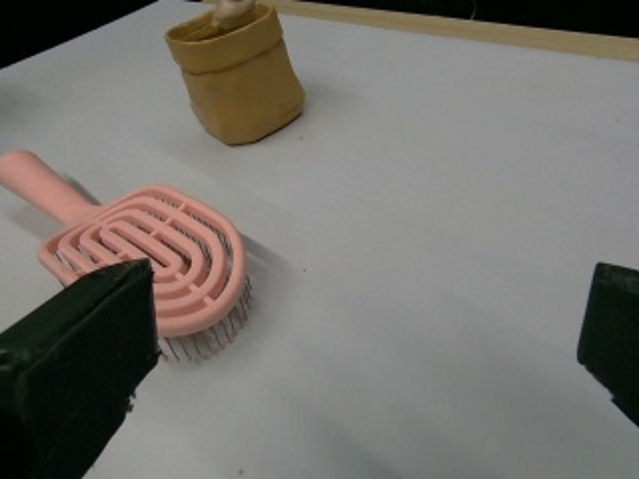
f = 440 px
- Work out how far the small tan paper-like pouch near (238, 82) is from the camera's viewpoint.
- About 28.9 centimetres.
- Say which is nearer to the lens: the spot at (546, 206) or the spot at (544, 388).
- The spot at (544, 388).
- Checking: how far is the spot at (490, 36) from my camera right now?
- About 44.2 centimetres.
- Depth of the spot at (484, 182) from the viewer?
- About 25.0 centimetres.
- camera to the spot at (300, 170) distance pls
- About 28.9 centimetres.
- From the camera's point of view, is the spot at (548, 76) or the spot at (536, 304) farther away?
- The spot at (548, 76).
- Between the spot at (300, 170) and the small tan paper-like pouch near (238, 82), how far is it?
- About 7.2 centimetres.
